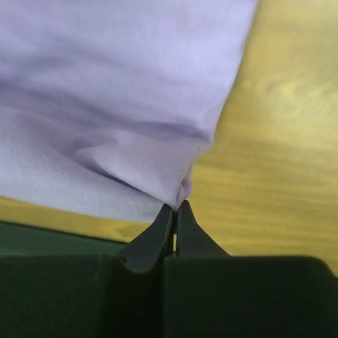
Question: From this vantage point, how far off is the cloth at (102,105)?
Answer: Around 22.2 centimetres.

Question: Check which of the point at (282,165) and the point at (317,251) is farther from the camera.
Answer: The point at (317,251).

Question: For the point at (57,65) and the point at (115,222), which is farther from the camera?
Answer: The point at (115,222).

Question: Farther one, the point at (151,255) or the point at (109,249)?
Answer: The point at (109,249).

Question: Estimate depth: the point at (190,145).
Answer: Around 21.1 centimetres.

